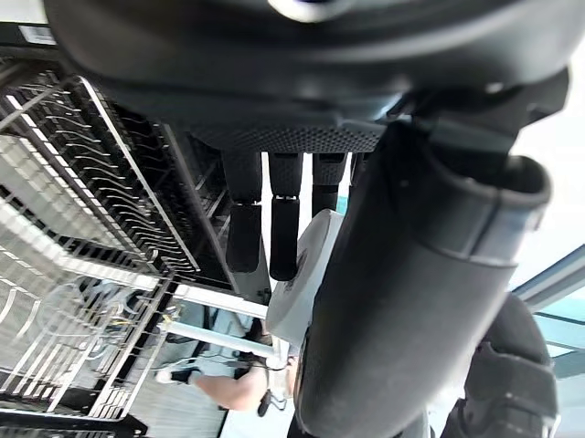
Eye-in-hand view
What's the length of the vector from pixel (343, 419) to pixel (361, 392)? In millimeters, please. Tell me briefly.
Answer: Pixel (343, 419) and pixel (361, 392) sit about 14 millimeters from each other.
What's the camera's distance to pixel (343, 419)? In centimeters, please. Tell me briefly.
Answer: The distance between the lens and pixel (343, 419) is 7.3 centimeters.
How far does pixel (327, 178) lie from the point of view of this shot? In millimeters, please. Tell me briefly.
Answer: Pixel (327, 178) is at a depth of 143 millimeters.
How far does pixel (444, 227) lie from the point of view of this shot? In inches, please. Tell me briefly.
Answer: Seen from the camera, pixel (444, 227) lies at a depth of 1.8 inches.
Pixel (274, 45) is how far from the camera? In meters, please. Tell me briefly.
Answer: Relative to the camera, pixel (274, 45) sits at a depth of 0.039 meters.
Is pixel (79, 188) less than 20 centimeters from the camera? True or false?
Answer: false
